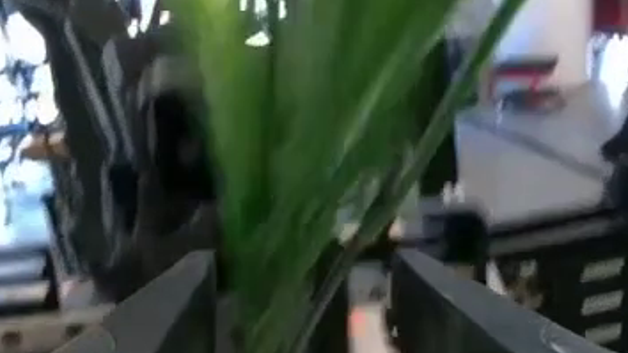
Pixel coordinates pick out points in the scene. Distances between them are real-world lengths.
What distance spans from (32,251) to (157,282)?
0.116 metres

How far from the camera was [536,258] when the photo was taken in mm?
673

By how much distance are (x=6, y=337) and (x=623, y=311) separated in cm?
70.9

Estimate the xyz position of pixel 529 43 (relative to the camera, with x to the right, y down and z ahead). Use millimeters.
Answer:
(1639, -1025, 4626)

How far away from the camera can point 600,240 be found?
0.680 meters

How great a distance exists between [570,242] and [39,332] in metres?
0.624

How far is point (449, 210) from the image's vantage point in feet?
0.710

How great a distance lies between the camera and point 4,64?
12.309ft

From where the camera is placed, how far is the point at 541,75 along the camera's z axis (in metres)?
4.690

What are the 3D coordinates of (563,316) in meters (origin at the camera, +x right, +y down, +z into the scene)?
(0.284, 0.162, 0.695)

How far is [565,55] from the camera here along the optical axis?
183.50 inches

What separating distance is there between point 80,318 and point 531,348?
0.151 meters

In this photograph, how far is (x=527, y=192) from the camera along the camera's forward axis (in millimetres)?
2929

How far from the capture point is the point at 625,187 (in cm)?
70.0

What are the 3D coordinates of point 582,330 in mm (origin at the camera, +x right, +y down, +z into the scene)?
(310, 180, 704)

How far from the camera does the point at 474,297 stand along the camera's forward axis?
0.282 feet
